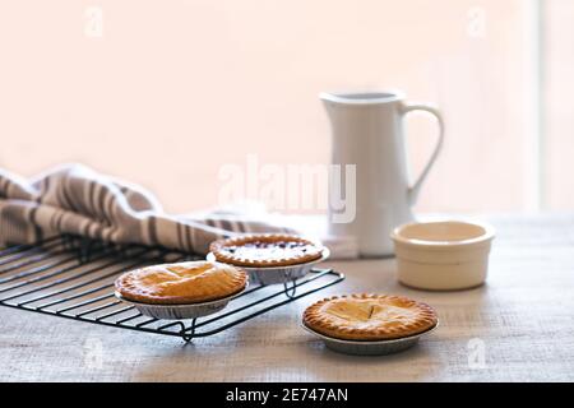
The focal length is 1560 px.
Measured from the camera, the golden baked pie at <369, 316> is 1.5 metres away.
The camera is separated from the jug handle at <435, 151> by 1.8 metres.
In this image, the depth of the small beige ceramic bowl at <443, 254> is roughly 1.6 metres.
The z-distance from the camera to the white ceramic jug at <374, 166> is 1.7 metres.
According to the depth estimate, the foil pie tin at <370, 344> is 1.4 metres from the camera.
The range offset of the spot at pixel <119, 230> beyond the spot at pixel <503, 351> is 0.3 metres.
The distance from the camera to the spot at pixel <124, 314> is 1.6 metres.
